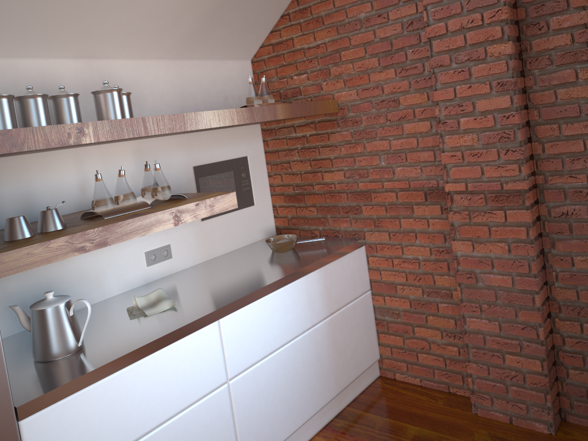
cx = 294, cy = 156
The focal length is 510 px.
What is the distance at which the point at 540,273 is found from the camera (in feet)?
7.75

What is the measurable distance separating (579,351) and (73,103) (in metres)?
2.51

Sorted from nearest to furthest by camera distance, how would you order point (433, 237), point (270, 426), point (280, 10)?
point (270, 426) < point (433, 237) < point (280, 10)

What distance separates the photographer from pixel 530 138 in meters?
2.59

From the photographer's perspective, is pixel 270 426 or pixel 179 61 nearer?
pixel 270 426

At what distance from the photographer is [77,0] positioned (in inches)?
87.2

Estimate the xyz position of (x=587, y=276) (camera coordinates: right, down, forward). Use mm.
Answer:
(1329, 541, 2286)

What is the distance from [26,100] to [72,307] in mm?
795

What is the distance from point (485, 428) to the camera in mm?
2464

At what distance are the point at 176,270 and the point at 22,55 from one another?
1361 mm

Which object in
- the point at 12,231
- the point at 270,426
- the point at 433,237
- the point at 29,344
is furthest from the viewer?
the point at 433,237

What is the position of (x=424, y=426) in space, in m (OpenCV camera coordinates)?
(0.66, 1.36, 2.54)

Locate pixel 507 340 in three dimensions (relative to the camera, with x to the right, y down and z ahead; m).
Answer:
(1.03, 0.88, 2.42)

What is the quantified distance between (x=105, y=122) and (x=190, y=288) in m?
1.02

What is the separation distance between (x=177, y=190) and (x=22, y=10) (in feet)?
4.01

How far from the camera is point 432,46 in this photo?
2.47 m

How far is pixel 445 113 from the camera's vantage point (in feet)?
8.08

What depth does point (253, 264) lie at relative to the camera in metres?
2.79

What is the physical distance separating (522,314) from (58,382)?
1.97m

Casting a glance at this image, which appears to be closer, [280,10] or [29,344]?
[29,344]

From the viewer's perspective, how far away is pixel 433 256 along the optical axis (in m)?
2.78

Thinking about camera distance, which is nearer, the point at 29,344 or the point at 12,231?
the point at 12,231

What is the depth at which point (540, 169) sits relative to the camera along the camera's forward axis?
2348mm
